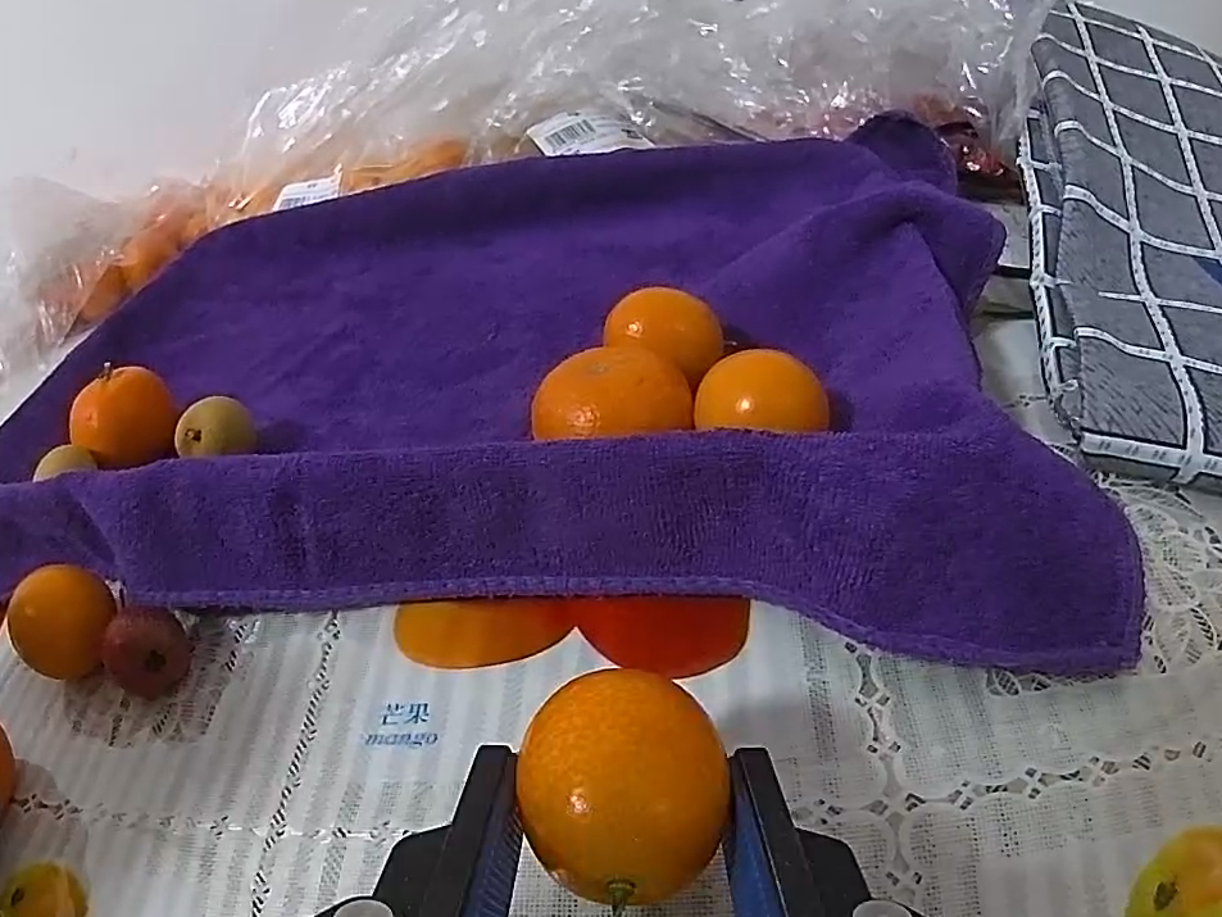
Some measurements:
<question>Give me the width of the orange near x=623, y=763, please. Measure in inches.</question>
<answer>About 1.2 inches.</answer>
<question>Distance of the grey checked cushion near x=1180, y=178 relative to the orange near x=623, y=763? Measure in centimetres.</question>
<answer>About 32.4 centimetres.</answer>
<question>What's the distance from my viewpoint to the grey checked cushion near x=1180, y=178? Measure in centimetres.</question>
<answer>About 23.5 centimetres.</answer>
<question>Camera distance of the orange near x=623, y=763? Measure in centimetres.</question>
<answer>About 10.4 centimetres.</answer>
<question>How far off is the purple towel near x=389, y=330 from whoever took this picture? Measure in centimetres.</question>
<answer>About 28.7 centimetres.</answer>
